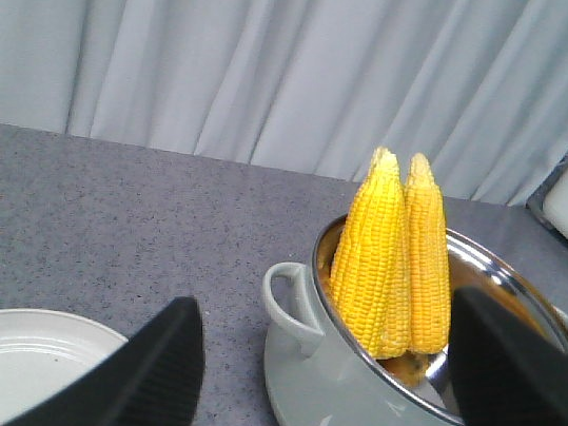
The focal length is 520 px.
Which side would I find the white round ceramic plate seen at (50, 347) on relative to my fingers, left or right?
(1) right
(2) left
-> 2
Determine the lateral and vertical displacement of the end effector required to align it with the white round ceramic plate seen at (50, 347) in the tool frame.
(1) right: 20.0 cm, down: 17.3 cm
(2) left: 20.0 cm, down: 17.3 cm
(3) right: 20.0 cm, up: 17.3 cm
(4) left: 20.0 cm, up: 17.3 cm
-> 2
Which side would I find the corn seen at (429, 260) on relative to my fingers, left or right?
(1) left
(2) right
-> 2
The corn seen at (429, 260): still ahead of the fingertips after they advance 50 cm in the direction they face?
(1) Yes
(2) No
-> 2
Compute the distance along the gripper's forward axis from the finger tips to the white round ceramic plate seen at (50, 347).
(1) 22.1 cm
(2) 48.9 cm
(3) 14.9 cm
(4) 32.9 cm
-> 1
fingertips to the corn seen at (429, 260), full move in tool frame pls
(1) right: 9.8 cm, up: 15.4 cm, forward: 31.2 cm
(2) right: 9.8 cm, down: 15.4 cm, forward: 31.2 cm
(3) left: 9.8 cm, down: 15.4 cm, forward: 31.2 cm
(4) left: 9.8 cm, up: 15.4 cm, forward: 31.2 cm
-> 2
